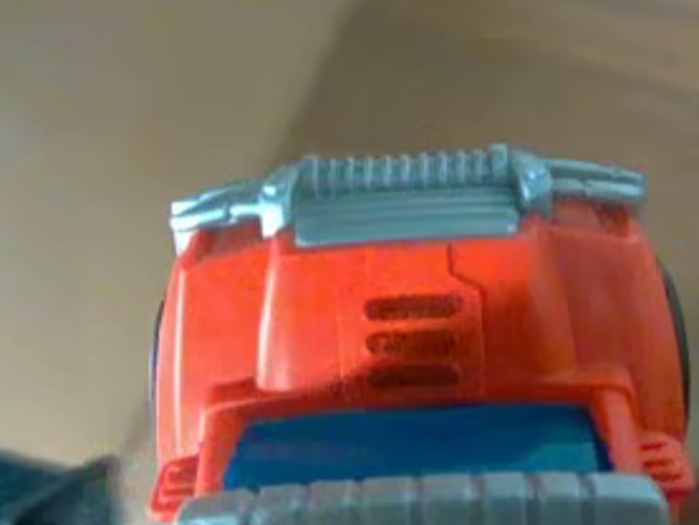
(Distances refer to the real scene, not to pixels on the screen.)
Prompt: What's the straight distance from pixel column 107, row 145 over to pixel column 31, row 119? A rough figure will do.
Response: Approximately 8cm.

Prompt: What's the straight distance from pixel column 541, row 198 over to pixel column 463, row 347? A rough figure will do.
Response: Approximately 2cm.

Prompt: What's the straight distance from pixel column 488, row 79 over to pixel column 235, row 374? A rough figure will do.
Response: Approximately 60cm.

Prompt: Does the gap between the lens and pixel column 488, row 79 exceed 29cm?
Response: Yes.

